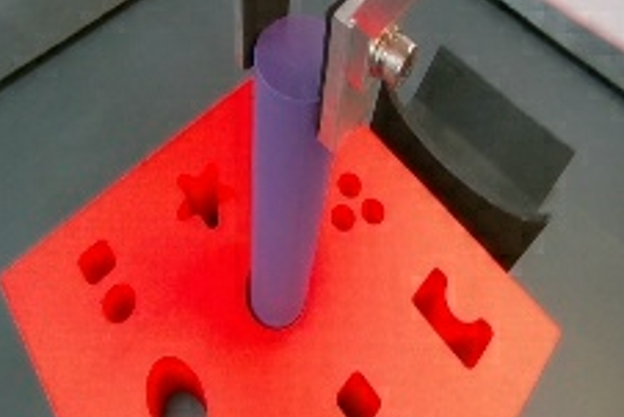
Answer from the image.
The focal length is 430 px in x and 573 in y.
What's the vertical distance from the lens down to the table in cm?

27.9 cm

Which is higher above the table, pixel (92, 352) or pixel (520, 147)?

pixel (92, 352)

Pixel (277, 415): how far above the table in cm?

4.8 cm

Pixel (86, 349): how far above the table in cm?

4.8 cm

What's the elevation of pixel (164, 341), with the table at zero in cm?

4.8 cm

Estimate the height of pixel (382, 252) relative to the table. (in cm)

4.7 cm

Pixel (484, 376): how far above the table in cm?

4.7 cm

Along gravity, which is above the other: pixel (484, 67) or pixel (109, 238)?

pixel (109, 238)

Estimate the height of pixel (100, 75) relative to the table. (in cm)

0.0 cm

